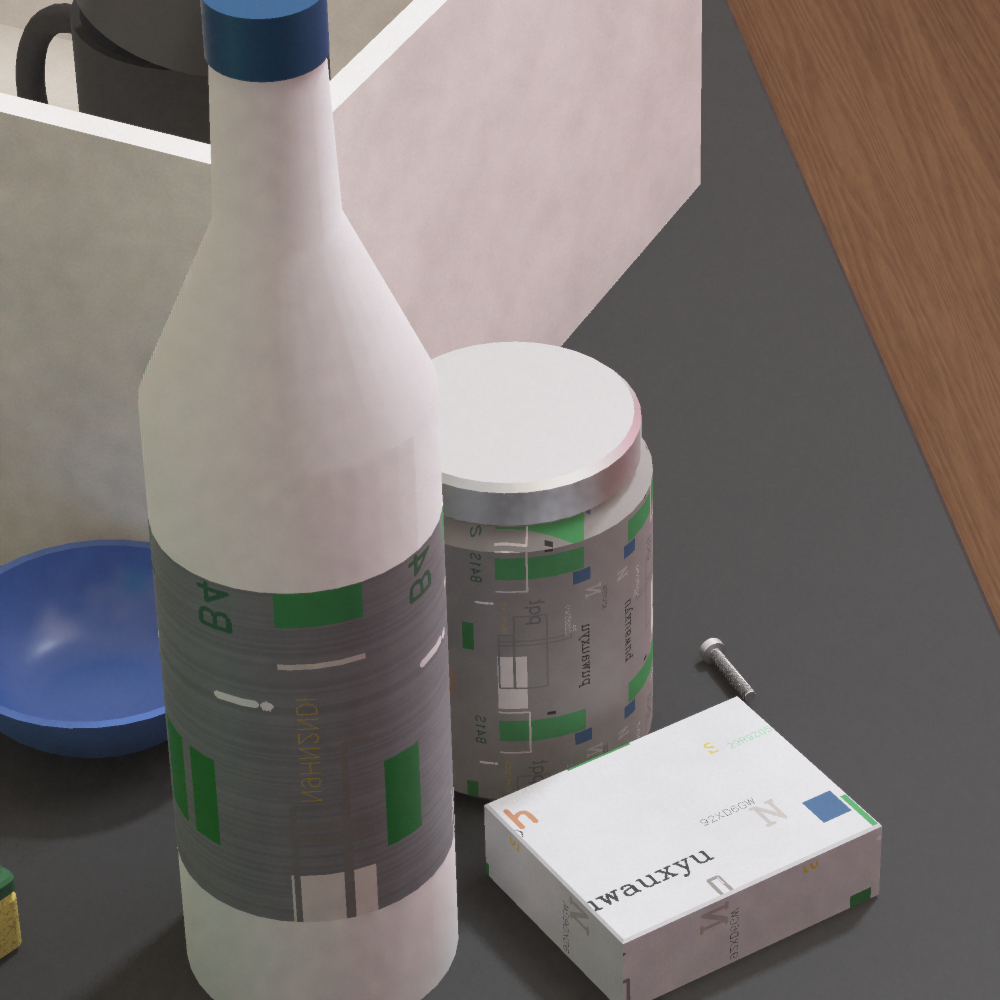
Can you tell me which is farther away, the bottle at pixel [298, 561] or the bolt at pixel [718, 657]? -> The bolt
For this image, is the spot at [795, 218] less than 200 centimeters away from the camera? -> Yes
what is distance of the box at pixel [682, 851] to the camera -> 113 centimeters
camera to the spot at [532, 258] distance pls -> 134 centimeters
Depth estimate for the jar at pixel [543, 562], please. -> 113 centimeters
What's the distance to the spot at [885, 764] from the camera position? -> 120 centimeters
I'd like the distance from the camera to the spot at [569, 919]. -> 112 centimeters
How far is the spot at [143, 700] from me, looking through this camera? -> 122 centimeters
